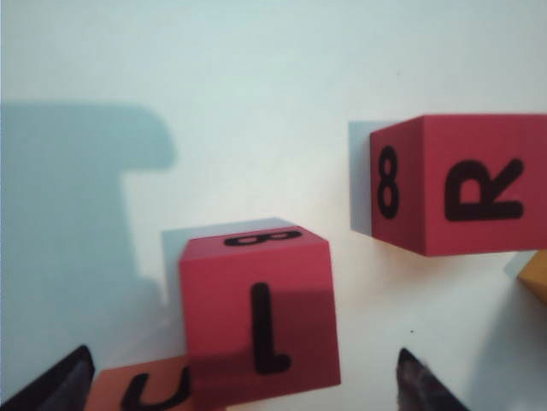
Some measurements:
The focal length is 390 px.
| the orange block near [532, 276] offset from the gripper tips along pointing direction | 3 inches. |
| required lateral move for the orange block near [532, 276] | Right. |
